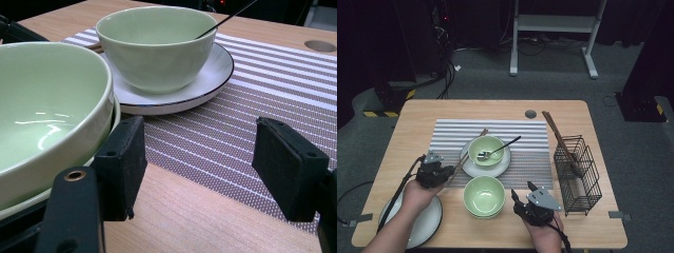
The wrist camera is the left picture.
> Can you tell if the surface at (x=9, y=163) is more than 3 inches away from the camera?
Yes
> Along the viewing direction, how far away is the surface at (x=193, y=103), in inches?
Around 8.2 inches
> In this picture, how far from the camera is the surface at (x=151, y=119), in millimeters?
Around 232 millimeters
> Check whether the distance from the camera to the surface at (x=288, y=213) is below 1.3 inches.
No
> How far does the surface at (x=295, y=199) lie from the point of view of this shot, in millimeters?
Around 74 millimeters
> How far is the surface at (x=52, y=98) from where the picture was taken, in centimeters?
Around 17.9 centimeters
